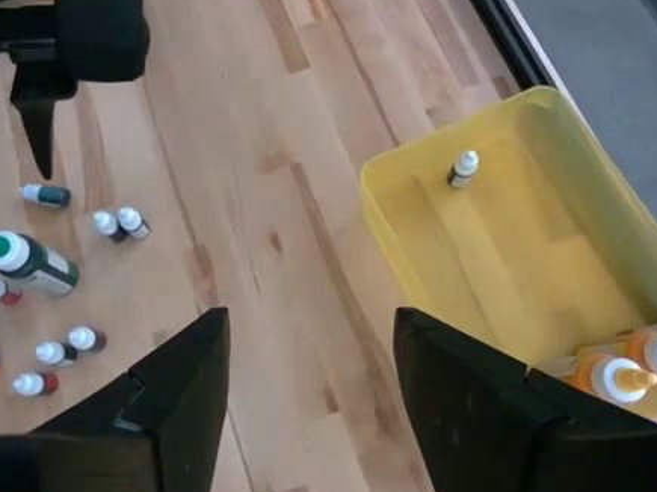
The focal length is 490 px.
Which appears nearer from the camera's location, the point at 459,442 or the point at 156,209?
the point at 459,442

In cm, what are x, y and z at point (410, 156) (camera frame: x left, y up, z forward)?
(-6.7, 7.5, 42.1)

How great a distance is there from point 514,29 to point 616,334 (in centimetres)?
30.4

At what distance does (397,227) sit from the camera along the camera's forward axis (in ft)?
1.49

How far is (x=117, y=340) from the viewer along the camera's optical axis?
40.8cm

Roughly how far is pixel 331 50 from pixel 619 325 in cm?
36.6

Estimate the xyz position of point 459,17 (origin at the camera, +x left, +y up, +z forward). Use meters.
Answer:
(-0.135, 0.237, 0.527)

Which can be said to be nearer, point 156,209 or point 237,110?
point 156,209

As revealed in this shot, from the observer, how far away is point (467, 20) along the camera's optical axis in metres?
0.53

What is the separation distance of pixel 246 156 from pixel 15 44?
10.45 inches

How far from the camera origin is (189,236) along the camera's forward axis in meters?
0.44

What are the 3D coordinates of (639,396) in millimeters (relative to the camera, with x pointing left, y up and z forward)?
(-192, -94, 326)

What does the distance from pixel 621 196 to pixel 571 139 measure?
6.2 centimetres

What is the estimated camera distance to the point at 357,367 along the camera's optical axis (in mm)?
415

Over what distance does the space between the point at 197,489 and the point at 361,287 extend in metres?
0.36

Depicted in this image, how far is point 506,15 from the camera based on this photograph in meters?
0.52

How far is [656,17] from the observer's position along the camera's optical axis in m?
1.62

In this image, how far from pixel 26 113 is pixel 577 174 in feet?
1.40

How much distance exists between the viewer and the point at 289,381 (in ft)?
1.34

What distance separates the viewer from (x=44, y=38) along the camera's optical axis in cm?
21.1

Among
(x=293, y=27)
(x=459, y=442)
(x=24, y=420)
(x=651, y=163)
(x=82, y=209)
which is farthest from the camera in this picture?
(x=651, y=163)

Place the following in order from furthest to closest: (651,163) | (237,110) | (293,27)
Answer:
1. (651,163)
2. (293,27)
3. (237,110)

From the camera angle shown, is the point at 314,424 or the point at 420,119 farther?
the point at 420,119
